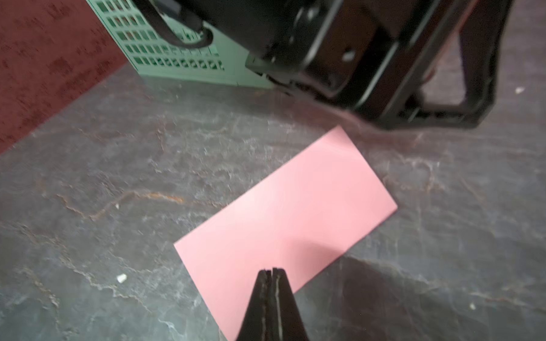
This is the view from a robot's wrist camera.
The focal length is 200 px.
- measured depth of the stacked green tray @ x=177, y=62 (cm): 33.0
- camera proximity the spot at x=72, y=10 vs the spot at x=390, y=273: spot at x=390, y=273
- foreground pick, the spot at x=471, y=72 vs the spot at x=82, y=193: spot at x=471, y=72
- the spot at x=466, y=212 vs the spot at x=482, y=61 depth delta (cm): 6.7
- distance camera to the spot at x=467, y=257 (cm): 13.6
